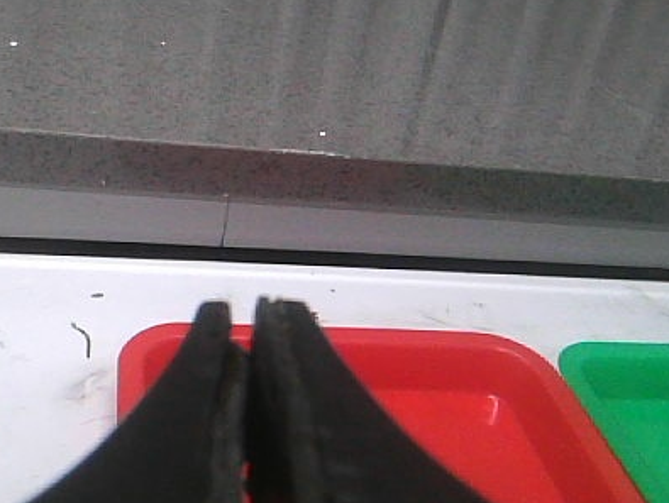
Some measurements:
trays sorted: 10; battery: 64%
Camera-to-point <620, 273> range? 0.720 m
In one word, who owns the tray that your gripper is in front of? Unknown
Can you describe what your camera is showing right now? Two dark, blurry gripper fingers reach up in front of a bright red tray on a white surface, with part of a green tray at the right edge. Behind them is a dark gap, then a grey speckled surface across the top of the view.
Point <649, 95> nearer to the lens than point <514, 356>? No
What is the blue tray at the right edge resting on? That tray is green; it's on a white surface.
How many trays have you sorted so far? 10 trays
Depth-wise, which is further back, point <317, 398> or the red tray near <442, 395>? The red tray near <442, 395>
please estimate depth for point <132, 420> 0.087 m
